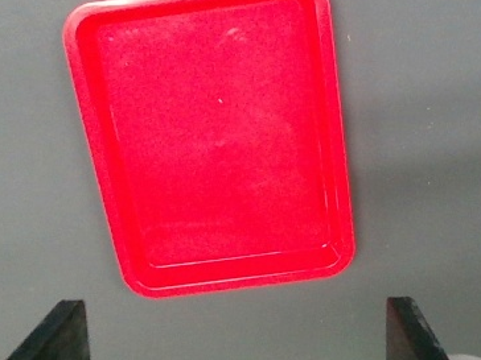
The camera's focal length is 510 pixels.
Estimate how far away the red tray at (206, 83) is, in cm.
54.1
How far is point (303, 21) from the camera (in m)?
0.52
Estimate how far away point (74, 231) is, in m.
0.59
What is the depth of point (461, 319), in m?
0.62
